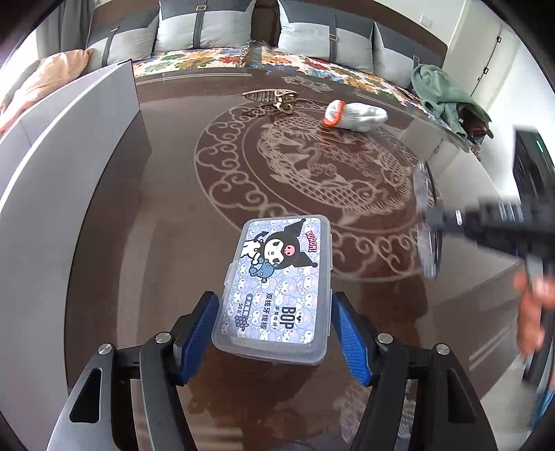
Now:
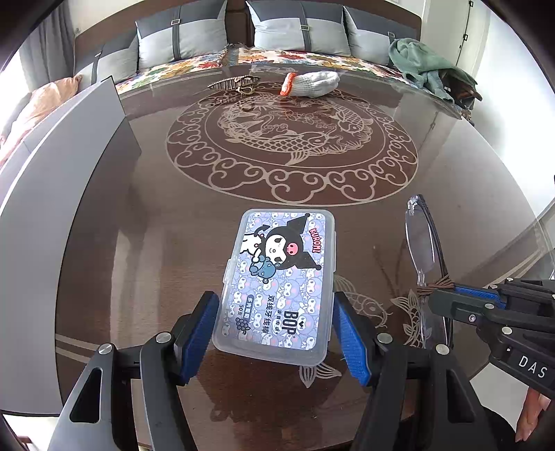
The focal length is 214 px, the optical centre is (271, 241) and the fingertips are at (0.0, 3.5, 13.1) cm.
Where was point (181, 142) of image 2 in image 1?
[215, 167]
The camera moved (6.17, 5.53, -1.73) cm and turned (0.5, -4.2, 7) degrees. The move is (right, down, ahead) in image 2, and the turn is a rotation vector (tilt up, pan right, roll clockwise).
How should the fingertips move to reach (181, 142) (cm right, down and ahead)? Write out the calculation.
In image 1: (215, 167)
Lens distortion: too large to triangulate
Estimated depth: about 23.4 cm
Right of the camera: about -11.4 cm
Down from the camera: about -12.5 cm
Offset = (right, down, depth) - fingertips = (-11.4, -12.5, 23.4) - (0.0, 3.5, 13.1) = (-11.4, -16.0, 10.3) cm
Between the fingers? no
